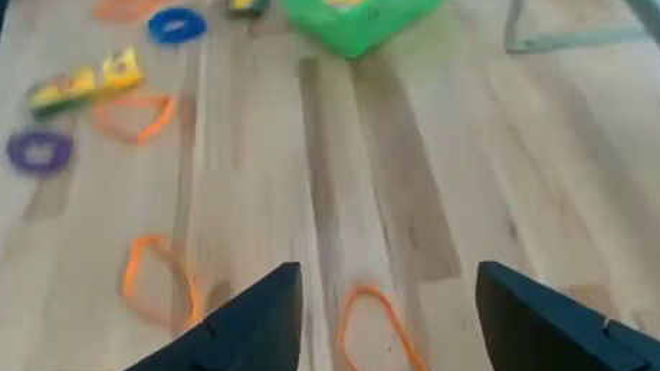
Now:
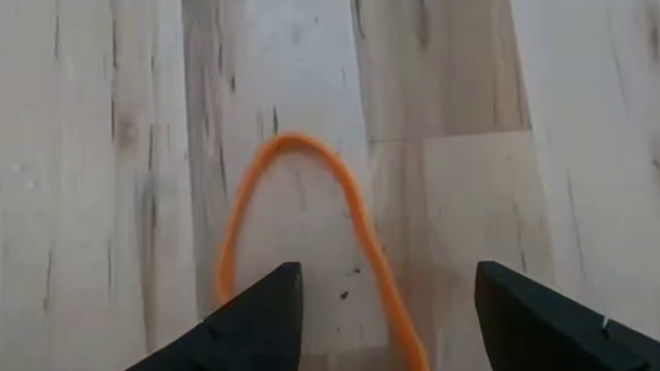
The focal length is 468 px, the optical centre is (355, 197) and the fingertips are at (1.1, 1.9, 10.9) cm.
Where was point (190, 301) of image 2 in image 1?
[330, 370]
